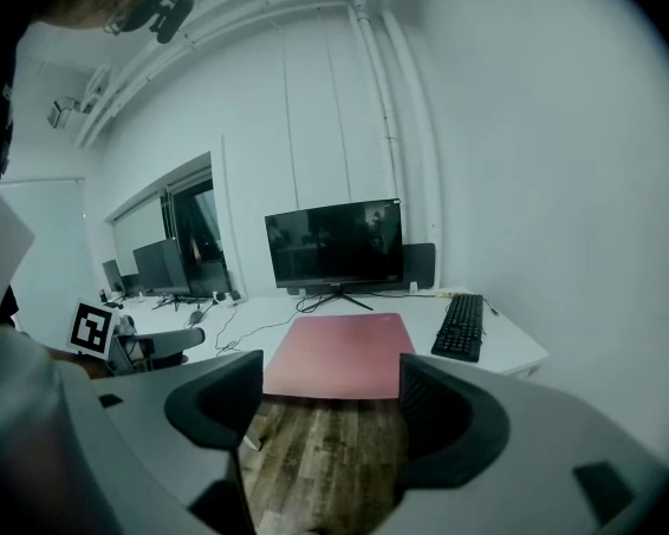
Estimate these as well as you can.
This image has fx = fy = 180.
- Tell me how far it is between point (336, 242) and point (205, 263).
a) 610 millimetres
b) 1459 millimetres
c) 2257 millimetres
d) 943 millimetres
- d
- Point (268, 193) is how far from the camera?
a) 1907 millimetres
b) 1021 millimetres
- b
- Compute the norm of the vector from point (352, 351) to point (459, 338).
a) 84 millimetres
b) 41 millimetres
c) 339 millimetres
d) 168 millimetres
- c
